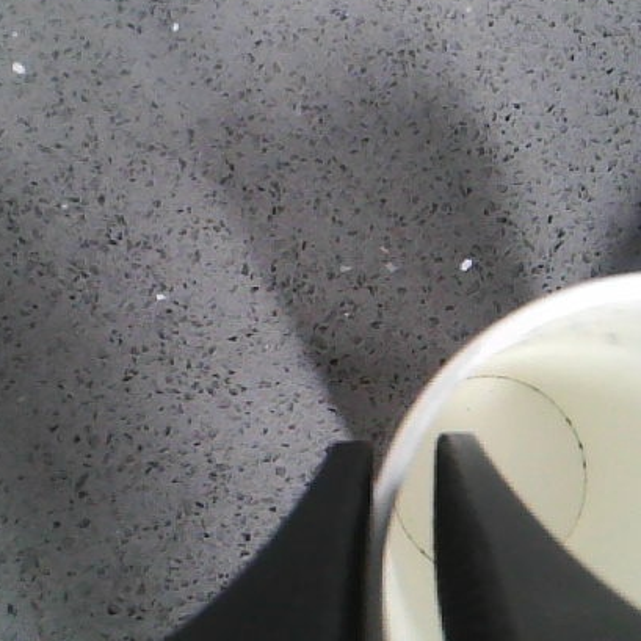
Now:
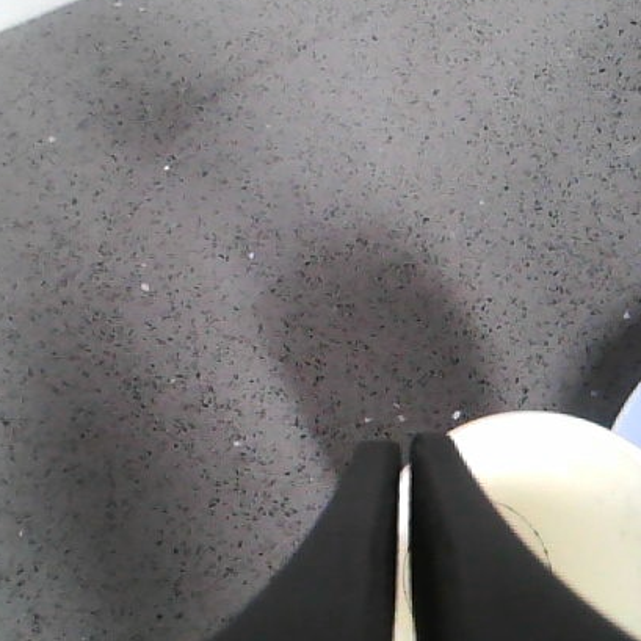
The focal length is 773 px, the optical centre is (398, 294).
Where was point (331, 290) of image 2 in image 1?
[294, 84]
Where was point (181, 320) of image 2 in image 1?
[73, 119]
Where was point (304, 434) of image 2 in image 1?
[256, 286]
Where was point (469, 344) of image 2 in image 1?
[486, 167]
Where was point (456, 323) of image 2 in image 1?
[470, 138]
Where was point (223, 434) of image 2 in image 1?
[140, 284]
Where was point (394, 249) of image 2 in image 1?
[384, 28]
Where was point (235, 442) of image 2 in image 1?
[158, 295]
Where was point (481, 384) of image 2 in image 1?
[502, 224]
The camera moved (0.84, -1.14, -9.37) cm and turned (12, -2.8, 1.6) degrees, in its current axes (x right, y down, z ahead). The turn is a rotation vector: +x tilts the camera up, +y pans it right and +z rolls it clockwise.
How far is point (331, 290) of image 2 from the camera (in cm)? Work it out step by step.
Match in image 1: (294, 84)
Lens distortion: small
Corrected for the turn = (294, 84) rotated by (-12, 2.8, -1.6) degrees = (332, 254)
Disparity in y = 254 - 290 = -36 px
Pixels from centre = 254 - 294 = -40 px
Depth = (focal length × move down - pixels from centre × move ahead) / disparity = (773 × (-1.14) - (-40) × (-9.37)) / (-36) = (-881.22 - 374.8) / (-36) = -1256.02 / (-36) = 34.9 cm
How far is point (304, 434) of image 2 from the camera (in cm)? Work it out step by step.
Match in image 1: (256, 286)
Lens distortion: small
Corrected for the turn = (256, 286) rotated by (-12, 2.8, -1.6) degrees = (294, 453)
Disparity in y = 453 - 434 = 19 px
Pixels from centre = 453 - 294 = 159 px
Depth = (focal length × move down - pixels from centre × move ahead) / disparity = (773 × (-1.14) - 159 × (-9.37)) / 19 = (-881.22 - (-1489.83)) / 19 = 608.61 / 19 = 32.0 cm
